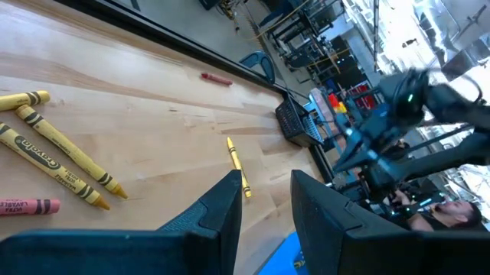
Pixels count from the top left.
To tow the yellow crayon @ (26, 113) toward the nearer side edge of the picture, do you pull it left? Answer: yes
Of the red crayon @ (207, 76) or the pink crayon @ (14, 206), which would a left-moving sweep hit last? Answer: the pink crayon
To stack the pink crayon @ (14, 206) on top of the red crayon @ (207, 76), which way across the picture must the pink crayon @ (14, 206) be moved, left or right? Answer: right
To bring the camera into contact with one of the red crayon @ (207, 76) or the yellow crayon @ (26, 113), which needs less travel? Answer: the yellow crayon
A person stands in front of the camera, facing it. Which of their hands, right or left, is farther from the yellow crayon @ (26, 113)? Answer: left
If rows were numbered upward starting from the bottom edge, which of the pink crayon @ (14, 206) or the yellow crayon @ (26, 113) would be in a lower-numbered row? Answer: the pink crayon
